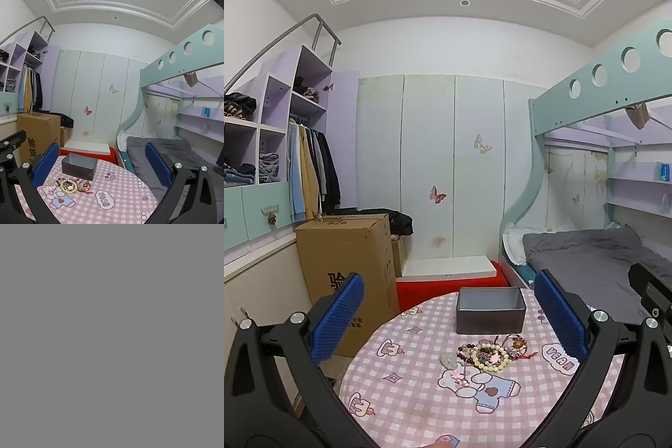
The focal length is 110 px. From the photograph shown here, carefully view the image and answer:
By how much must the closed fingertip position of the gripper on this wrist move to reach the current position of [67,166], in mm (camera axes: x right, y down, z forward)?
(-167, 191, 247)

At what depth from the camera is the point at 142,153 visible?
1163mm

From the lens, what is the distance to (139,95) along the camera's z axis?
164.4 centimetres

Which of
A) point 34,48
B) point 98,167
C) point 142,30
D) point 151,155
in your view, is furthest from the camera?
point 142,30

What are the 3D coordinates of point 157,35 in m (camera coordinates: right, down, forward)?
(0.982, -1.548, 1.631)

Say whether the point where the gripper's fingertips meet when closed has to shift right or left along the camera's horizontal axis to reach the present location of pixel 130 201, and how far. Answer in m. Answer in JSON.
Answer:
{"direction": "right", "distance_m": 0.087}

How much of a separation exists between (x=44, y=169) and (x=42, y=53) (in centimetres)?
193.7

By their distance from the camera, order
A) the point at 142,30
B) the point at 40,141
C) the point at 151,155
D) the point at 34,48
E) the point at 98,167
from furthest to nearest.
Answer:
the point at 142,30 > the point at 34,48 > the point at 40,141 > the point at 98,167 > the point at 151,155

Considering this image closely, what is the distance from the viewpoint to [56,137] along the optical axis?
1044mm

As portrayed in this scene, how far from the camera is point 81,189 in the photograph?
30.5 cm

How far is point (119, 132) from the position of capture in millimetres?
1633

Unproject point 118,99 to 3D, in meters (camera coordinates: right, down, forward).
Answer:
(0.095, -0.188, 1.632)

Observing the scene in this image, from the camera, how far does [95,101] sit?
159.2 cm

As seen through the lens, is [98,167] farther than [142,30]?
No

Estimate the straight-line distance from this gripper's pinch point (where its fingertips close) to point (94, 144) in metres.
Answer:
1.525

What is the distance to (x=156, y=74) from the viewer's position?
112.5cm

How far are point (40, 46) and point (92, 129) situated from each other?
5.619ft

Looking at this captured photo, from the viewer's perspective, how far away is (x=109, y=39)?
1.541m

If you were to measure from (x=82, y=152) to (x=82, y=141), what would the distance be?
325 mm

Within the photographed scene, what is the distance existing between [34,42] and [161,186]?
7.783ft

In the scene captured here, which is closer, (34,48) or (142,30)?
(34,48)

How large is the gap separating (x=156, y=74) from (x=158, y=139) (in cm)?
91.2

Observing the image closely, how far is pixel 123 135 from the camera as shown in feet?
5.262

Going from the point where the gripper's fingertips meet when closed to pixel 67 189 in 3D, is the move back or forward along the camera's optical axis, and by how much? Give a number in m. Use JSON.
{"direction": "forward", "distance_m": 0.157}

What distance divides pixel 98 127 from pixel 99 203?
1.387 metres

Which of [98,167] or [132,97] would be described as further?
[132,97]

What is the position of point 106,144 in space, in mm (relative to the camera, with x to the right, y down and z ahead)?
(-85, 516, 1665)
